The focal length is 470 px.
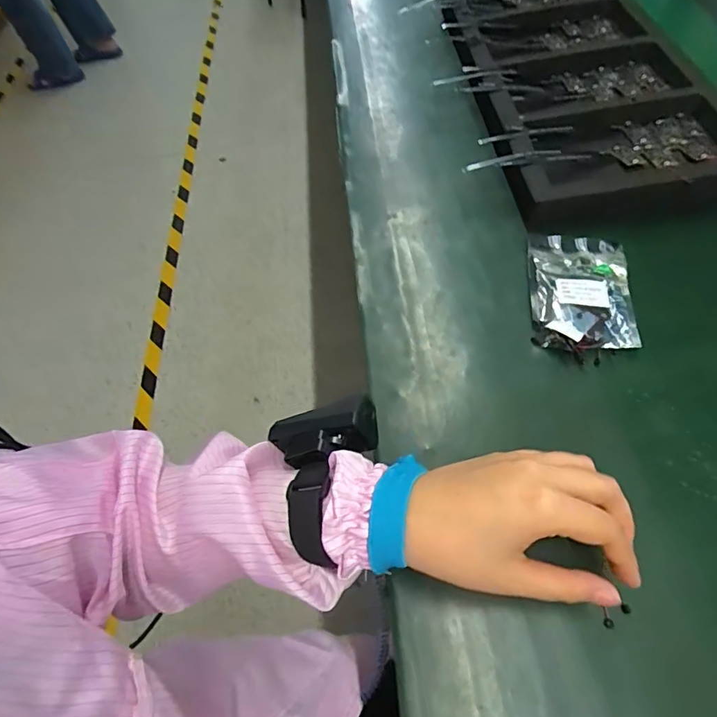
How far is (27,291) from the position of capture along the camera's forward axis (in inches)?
62.10

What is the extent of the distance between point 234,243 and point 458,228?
1227 mm

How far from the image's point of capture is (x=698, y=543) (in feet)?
0.966

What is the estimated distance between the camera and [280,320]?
1.355 metres

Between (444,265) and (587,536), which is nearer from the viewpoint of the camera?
(587,536)

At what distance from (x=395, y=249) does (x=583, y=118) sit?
260 mm

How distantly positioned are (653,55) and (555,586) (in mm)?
630

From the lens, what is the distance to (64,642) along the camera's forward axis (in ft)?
0.714

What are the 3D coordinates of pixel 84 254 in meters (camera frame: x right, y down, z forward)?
(-0.943, -0.356, 1.598)

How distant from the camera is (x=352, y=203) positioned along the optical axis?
496 millimetres

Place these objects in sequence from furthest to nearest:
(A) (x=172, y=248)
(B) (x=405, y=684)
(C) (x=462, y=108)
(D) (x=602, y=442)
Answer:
1. (A) (x=172, y=248)
2. (C) (x=462, y=108)
3. (D) (x=602, y=442)
4. (B) (x=405, y=684)

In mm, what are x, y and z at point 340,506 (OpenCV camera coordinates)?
(-10, 81, 254)

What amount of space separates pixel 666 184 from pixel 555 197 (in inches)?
3.95

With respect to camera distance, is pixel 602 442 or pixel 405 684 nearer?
pixel 405 684

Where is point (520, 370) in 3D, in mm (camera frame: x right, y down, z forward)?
(129, 10, 371)

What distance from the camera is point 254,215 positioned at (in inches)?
64.28

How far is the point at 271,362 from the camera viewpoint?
1260 millimetres

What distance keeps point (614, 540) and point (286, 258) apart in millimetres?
1399

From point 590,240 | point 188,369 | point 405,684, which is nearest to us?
point 405,684

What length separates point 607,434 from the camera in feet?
1.099

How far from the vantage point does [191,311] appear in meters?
1.376

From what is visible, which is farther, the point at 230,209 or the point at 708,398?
the point at 230,209

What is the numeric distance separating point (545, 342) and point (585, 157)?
22.8cm
